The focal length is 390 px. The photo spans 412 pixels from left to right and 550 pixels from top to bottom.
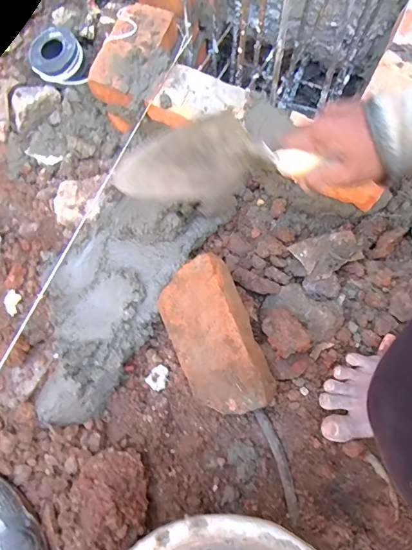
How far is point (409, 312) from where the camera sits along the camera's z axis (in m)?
0.524

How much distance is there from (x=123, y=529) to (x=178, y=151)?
0.422 m

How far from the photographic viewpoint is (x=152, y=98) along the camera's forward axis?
539 millimetres

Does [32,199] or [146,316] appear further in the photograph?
[32,199]

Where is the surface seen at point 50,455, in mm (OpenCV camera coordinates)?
(-194, 226, 489)

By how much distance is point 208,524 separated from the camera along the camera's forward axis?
33.6cm

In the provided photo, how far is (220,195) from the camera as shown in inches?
18.01

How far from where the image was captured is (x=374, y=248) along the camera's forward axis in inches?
21.65

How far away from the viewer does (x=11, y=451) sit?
481 millimetres

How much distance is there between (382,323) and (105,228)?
40.0 cm

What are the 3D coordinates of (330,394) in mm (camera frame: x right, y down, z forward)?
(161, 154, 504)

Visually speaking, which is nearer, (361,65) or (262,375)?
(262,375)

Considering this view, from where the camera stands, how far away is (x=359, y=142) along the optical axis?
351 mm

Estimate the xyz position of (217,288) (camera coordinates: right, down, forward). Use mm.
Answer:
(13, 16, 465)

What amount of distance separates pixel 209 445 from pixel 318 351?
18.9 centimetres

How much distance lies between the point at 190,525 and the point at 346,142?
366 mm

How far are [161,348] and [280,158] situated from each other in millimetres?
295

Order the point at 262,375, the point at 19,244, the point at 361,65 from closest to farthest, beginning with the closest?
the point at 262,375
the point at 19,244
the point at 361,65

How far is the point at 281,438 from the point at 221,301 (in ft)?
0.644

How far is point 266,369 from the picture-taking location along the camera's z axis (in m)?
0.475

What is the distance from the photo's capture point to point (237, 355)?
459mm

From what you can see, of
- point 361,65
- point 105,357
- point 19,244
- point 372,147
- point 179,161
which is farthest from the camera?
point 361,65
